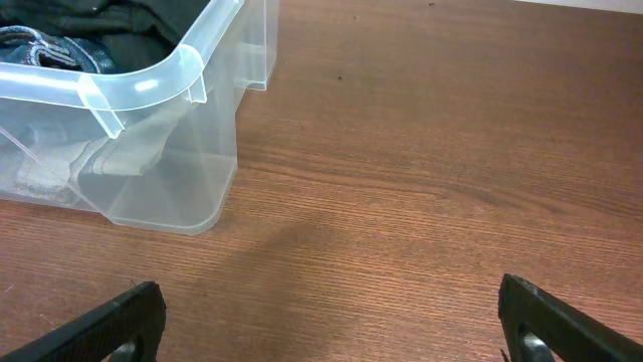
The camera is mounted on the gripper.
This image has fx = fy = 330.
Does the point at (x=295, y=337) or the point at (x=556, y=246) sit farther from the camera? Answer: The point at (x=556, y=246)
whats closer to the camera the point at (x=325, y=50) or the point at (x=164, y=265) Answer: The point at (x=164, y=265)
distance camera the point at (x=537, y=301) Answer: 0.074 metres
Going by depth from the camera, is the point at (x=322, y=332) the nearer one relative to the point at (x=590, y=223)? Answer: Yes
